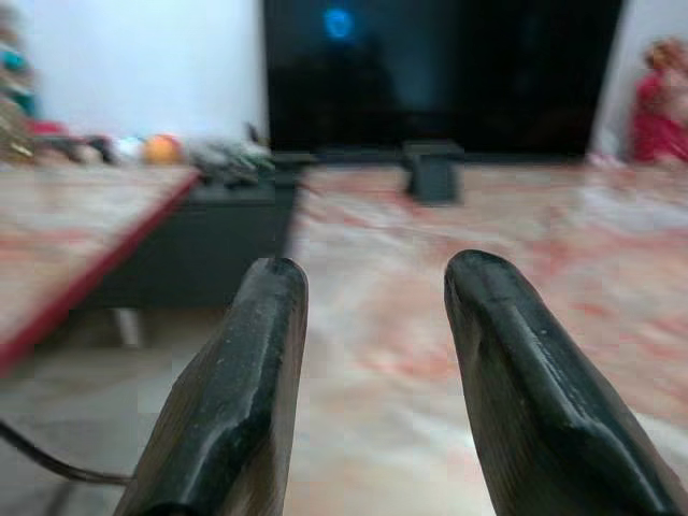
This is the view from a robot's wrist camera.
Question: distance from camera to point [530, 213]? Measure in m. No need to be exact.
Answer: 0.66

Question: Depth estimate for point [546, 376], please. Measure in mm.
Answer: 60

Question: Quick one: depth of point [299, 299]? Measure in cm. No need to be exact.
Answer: 9

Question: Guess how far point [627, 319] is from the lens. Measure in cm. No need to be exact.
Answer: 36

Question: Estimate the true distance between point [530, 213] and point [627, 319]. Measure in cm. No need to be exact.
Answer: 32

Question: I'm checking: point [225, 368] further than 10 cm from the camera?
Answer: No

